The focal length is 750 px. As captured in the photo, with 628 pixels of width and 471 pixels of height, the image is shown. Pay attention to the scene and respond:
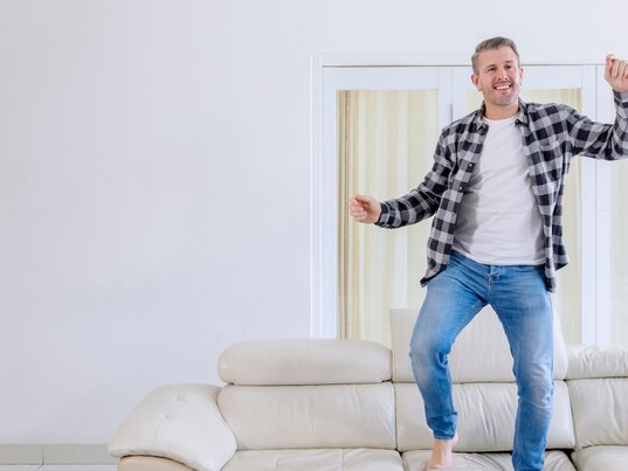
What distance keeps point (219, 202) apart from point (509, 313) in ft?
5.32

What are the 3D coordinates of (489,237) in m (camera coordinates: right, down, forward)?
(0.57, 0.01, 2.44)

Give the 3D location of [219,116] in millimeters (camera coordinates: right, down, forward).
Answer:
(-444, -560, 3542)

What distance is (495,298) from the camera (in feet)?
7.90

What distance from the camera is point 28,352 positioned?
11.8ft

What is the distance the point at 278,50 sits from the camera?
11.5 feet

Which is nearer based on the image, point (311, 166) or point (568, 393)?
point (568, 393)

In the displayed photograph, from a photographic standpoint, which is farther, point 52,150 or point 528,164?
point 52,150

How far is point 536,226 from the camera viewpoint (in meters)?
2.45

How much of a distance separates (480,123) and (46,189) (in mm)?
2134

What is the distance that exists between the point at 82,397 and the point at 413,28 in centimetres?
233

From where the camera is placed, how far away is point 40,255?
3598mm

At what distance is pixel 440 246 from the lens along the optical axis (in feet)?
8.15

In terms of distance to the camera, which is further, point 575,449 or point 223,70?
point 223,70

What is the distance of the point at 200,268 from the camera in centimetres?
356

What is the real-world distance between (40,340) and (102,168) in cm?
87

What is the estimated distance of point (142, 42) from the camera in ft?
11.7

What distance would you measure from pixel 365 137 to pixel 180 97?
0.90 m

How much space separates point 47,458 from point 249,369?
1.41m

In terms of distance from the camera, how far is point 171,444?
91.5 inches

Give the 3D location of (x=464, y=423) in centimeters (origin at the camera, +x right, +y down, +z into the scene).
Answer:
(53, 67, 265)
